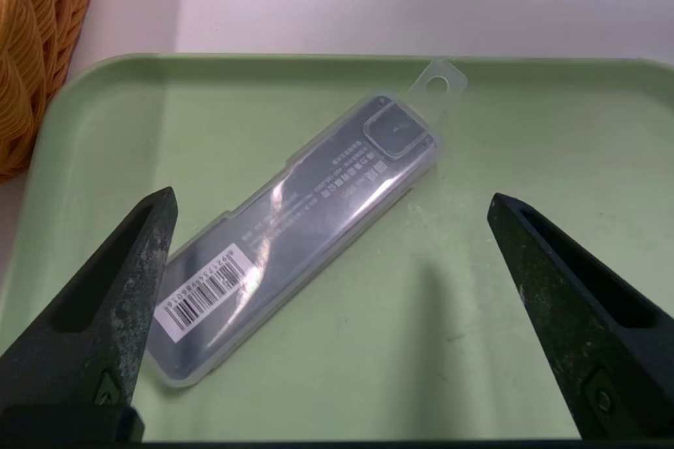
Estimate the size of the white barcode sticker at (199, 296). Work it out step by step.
Actual span ~ 3.4 cm
Opposite edges: (163, 327), (247, 257)
Span in pixels = sqrt((247 - 163)**2 + (327 - 257)**2) = 109 px
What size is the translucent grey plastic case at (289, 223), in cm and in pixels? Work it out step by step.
Actual span ~ 12.4 cm
Opposite edges: (149, 353), (412, 111)
Span in pixels = sqrt((412 - 149)**2 + (353 - 111)**2) = 357 px
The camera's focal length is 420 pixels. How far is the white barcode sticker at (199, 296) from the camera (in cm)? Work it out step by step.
Distance = focal length * actual span / span in pixels = 420 * 3.4 / 109 = 13.1 cm
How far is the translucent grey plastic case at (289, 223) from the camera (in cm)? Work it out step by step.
Distance = focal length * actual span / span in pixels = 420 * 12.4 / 357 = 14.6 cm
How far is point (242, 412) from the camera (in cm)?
13.7
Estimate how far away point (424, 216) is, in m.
0.159
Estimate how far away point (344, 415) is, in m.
0.137
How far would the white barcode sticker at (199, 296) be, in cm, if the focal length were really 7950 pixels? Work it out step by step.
Distance = focal length * actual span / span in pixels = 7950 * 3.4 / 109 = 248.0 cm
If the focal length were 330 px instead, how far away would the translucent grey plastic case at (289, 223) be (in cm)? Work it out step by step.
Distance = focal length * actual span / span in pixels = 330 * 12.4 / 357 = 11.5 cm
